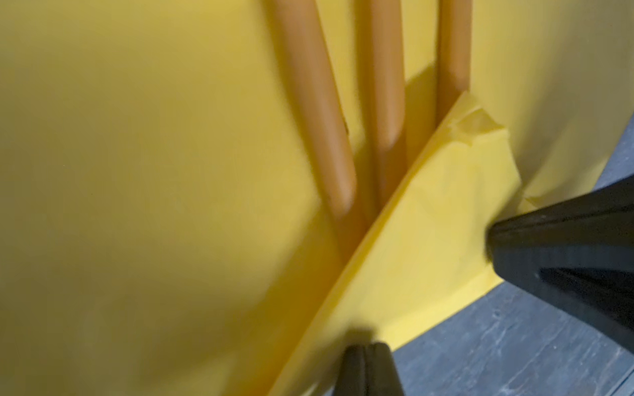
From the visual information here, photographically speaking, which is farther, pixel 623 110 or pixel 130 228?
pixel 623 110

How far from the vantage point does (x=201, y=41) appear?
6.2 cm

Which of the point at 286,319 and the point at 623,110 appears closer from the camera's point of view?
the point at 286,319

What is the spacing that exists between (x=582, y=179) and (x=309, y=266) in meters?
0.121

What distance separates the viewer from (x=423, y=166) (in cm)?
8.0

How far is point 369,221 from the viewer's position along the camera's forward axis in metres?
0.089

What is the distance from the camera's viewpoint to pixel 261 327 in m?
0.086

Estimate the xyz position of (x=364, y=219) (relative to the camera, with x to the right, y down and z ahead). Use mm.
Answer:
(13, 5, 87)

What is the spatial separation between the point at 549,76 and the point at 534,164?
28 millimetres

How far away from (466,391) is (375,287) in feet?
0.283

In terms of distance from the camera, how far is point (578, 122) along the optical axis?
0.116m

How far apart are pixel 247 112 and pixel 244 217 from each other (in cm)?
2.1

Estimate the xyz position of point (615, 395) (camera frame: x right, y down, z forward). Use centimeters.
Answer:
(20.9, 12.9, 22.3)

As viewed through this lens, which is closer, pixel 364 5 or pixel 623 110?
pixel 364 5

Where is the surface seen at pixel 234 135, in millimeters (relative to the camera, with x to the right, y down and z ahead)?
(-16, -12, 70)

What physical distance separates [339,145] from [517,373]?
0.482 ft

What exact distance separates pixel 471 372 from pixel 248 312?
0.103 m

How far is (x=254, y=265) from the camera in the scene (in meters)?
0.081

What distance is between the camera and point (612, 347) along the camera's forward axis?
197mm

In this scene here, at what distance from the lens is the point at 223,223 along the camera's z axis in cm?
7.5

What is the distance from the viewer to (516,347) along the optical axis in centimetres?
14.7

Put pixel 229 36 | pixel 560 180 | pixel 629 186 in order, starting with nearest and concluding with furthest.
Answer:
pixel 229 36, pixel 629 186, pixel 560 180

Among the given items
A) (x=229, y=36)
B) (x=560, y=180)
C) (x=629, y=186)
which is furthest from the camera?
(x=560, y=180)
